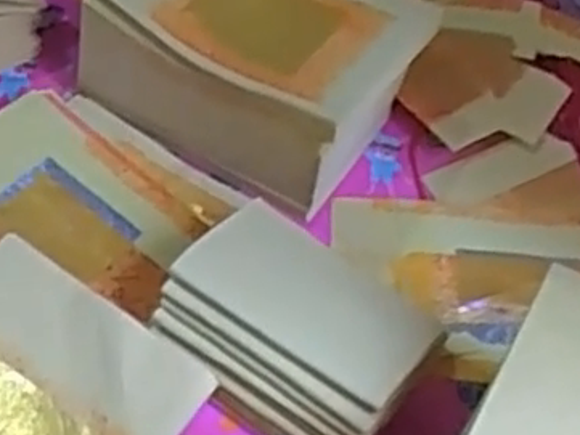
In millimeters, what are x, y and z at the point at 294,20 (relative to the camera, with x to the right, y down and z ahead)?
(4, -155, 812)

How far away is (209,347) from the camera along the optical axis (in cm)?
68.2

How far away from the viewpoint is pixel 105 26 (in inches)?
31.54

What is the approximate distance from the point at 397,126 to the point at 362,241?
13.7 cm

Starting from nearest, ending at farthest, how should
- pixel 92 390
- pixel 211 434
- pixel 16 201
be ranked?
pixel 92 390, pixel 211 434, pixel 16 201

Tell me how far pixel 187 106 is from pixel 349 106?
0.455 ft

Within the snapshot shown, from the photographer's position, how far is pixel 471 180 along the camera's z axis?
2.907 feet

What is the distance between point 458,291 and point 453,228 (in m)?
0.058

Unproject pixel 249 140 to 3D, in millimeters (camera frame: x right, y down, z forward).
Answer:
(-31, -59, 798)

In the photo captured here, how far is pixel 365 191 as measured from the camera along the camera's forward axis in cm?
86.7

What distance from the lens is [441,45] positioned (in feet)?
3.157

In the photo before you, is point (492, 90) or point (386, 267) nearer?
point (386, 267)

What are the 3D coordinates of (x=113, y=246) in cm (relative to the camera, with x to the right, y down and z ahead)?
(-13.3, 2.2, 77.7)

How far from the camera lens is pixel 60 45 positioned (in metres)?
0.910

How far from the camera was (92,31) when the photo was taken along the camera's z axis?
81.5 cm

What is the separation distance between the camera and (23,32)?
34.08 inches

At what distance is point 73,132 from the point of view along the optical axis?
0.828m

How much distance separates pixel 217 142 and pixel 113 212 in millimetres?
99

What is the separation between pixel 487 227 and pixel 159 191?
0.262 meters

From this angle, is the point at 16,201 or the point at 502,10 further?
the point at 502,10

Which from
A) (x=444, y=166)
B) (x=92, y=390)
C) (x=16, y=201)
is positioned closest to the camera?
(x=92, y=390)

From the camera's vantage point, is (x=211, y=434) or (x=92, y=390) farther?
(x=211, y=434)

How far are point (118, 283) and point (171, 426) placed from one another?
0.600 ft
